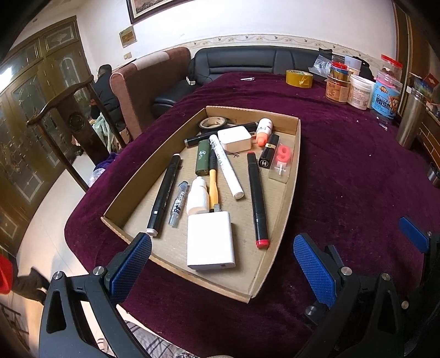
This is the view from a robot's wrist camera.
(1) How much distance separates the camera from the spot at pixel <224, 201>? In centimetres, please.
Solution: The camera is 21.0 cm from the spot at pixel <224, 201>.
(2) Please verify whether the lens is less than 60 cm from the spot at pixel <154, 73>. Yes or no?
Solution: No.
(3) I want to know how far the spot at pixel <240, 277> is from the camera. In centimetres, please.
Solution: 14.9 cm.
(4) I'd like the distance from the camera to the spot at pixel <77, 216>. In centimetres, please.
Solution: It's roughly 21.7 cm from the lens.
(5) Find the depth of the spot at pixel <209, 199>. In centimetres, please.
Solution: 20.4 cm, roughly.
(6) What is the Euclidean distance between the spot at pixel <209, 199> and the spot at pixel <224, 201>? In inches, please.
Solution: They're about 0.7 in apart.
